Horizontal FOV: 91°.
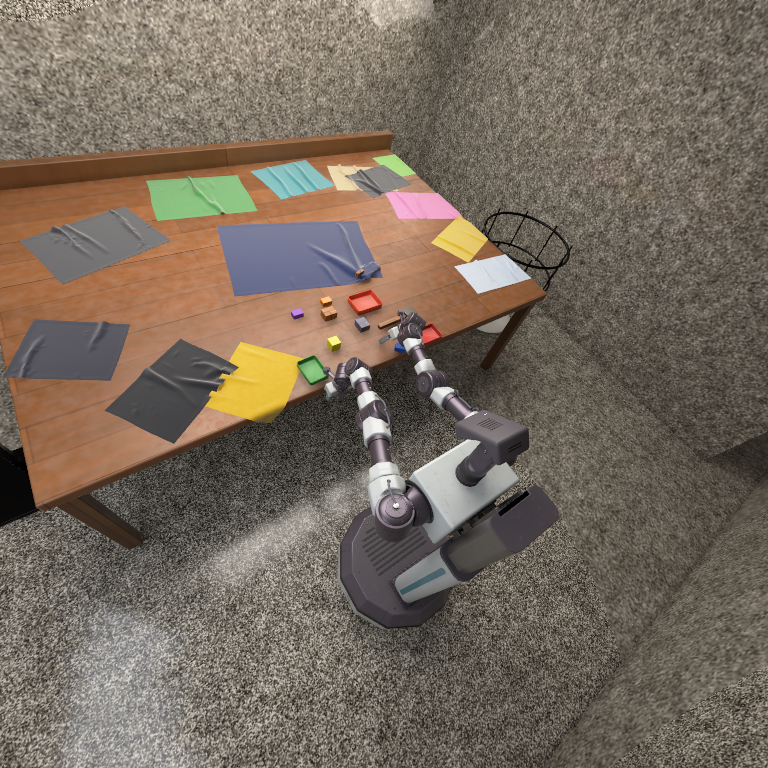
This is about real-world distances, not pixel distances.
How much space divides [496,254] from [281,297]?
1.36 m

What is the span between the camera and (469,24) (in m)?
2.92

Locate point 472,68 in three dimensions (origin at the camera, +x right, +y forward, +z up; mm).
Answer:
(711, 3030, 2534)

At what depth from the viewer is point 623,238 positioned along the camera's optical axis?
101.94 inches

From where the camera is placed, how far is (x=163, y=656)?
5.060 feet

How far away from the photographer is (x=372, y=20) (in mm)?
2646

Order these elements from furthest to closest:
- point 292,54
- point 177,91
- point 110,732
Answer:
1. point 292,54
2. point 177,91
3. point 110,732

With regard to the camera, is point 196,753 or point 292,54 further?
point 292,54

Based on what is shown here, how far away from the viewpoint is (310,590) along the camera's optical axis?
177.4 cm

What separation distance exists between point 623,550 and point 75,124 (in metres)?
4.04

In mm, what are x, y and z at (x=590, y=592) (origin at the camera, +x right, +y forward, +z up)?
(1105, 2019, -1116)

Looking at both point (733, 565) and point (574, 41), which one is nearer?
point (733, 565)

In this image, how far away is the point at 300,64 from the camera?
102.52 inches

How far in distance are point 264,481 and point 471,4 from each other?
3.72 meters

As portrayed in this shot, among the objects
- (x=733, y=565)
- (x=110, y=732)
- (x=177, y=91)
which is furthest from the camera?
(x=177, y=91)

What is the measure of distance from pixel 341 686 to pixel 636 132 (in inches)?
133.42

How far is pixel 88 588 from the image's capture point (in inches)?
63.76

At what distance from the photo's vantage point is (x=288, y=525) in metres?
1.92

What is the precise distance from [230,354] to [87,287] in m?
0.69

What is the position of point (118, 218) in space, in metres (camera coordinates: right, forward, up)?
(-1.312, 1.864, 0.818)

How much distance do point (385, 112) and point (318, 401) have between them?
260.9 centimetres

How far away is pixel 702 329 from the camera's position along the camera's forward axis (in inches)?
94.88
